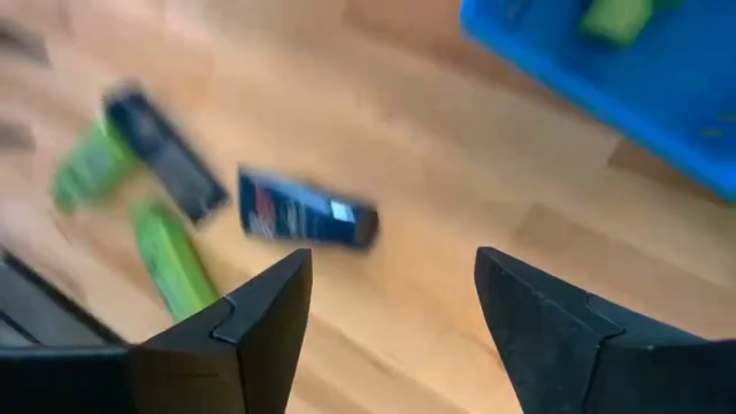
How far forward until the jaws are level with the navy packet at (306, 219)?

About 11.3 cm along the axis.

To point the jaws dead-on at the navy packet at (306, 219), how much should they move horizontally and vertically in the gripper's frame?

Move 4.8 cm left and 3.1 cm down.

